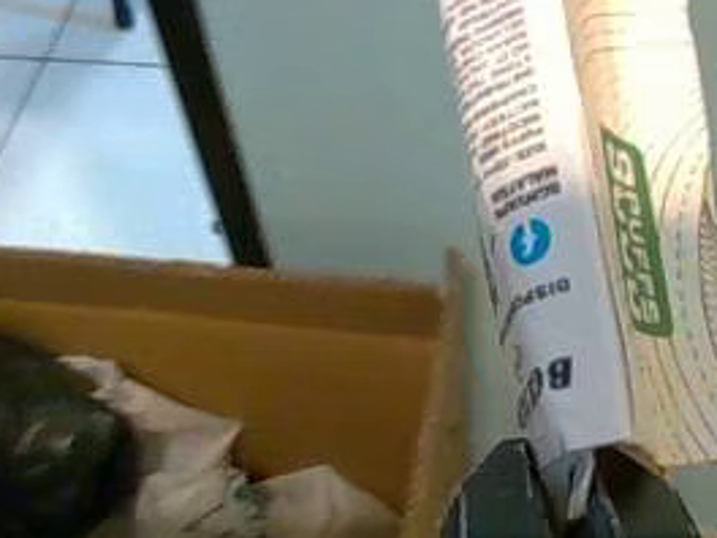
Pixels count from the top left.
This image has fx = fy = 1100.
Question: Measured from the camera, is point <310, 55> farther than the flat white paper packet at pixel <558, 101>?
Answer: yes

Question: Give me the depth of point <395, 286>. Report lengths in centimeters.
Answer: Depth: 54.1cm.

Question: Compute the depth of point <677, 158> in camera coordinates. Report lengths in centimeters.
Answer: 12.2cm from the camera.

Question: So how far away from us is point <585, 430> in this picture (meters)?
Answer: That's 0.099m.

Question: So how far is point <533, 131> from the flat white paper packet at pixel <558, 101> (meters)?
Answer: I'd say 0.004m.

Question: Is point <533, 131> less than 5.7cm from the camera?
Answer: no

